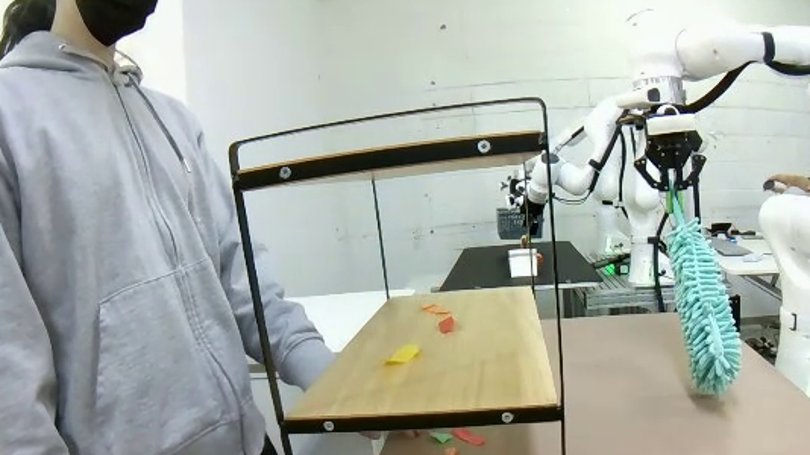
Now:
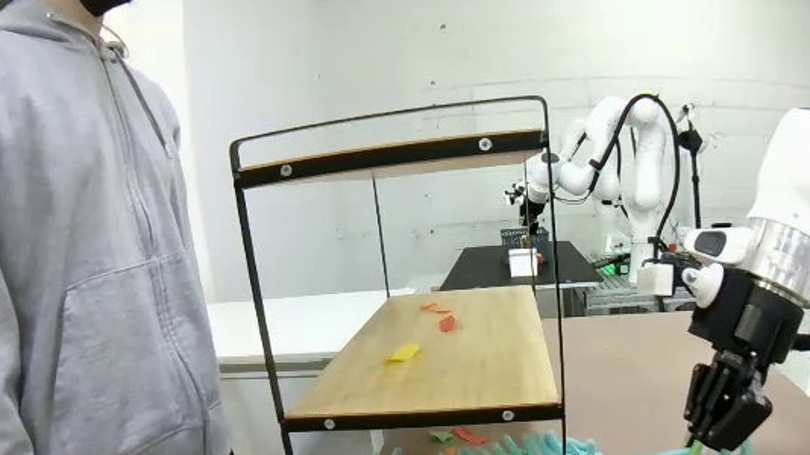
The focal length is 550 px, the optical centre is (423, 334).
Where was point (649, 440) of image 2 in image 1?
[649, 441]
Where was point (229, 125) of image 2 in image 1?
[230, 125]
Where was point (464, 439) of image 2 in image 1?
[464, 440]
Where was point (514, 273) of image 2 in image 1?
[514, 274]
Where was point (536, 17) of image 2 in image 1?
[535, 17]
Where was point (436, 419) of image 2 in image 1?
[435, 420]
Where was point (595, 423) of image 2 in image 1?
[595, 425]
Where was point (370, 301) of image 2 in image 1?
[370, 301]
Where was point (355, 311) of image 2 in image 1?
[355, 312]
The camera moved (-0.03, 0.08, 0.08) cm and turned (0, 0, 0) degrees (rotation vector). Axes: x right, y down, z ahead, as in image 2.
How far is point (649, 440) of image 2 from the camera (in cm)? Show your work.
Same point in image 1: (649, 441)
Lens distortion: too large to triangulate
Depth ≈ 60.7 cm
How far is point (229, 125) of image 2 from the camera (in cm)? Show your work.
Same point in image 1: (230, 125)
Lens distortion: too large to triangulate
Depth ≈ 211.2 cm
